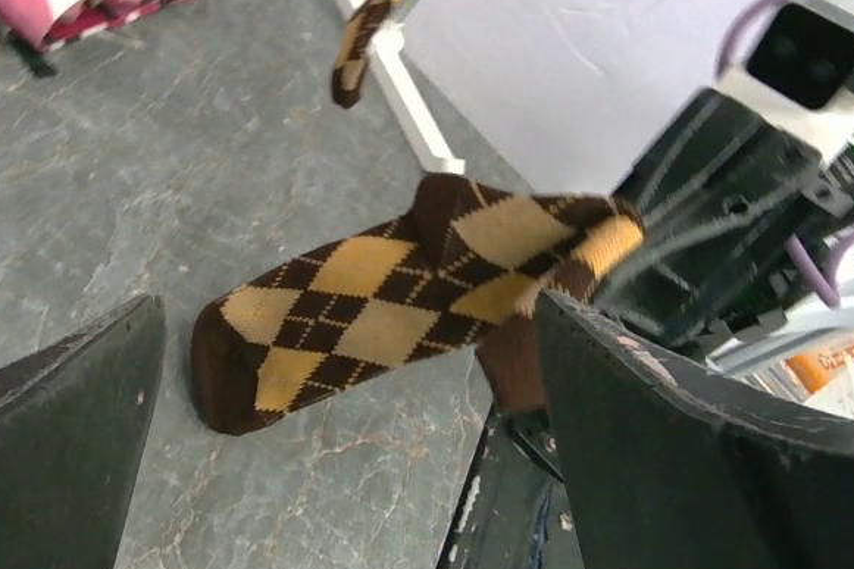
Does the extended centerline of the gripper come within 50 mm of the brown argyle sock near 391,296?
no
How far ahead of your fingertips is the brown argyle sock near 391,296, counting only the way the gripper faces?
roughly 78 mm
